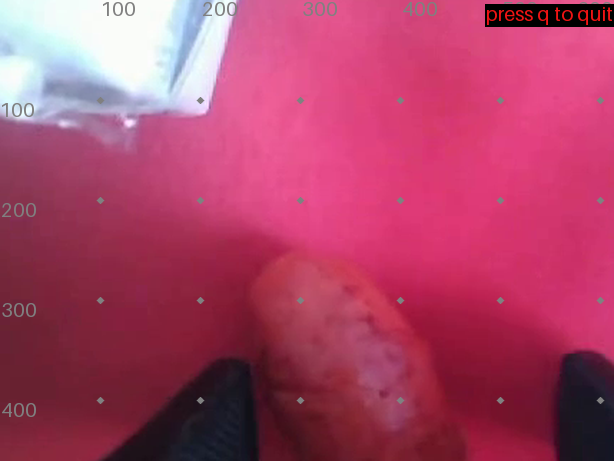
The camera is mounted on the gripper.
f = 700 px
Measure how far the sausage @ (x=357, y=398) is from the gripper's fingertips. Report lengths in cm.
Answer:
1.7 centimeters
